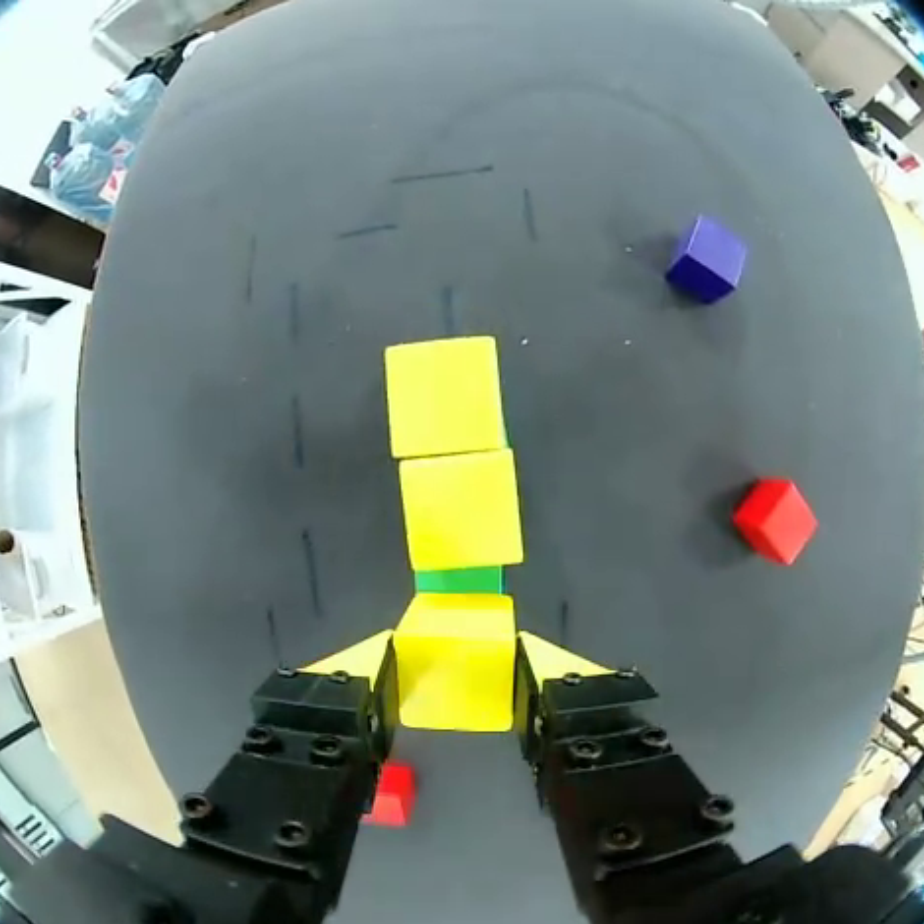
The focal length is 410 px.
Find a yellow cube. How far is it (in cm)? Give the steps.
Location: (445, 411)
Edges: (388, 402), (500, 391)
Span in the image = √((500 − 388)² + (402 − 391)²) = 113 px
Physical span ≈ 3.0 cm
Depth = focal length × physical span ÷ span in the image = 410 × 3.0 ÷ 113 = 10.9 cm
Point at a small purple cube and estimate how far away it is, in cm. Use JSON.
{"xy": [706, 264], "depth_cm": 14.6}
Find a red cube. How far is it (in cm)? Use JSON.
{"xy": [773, 519], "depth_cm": 15.0}
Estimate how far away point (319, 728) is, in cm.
6.8
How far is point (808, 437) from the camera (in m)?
0.171
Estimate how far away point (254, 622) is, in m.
0.214
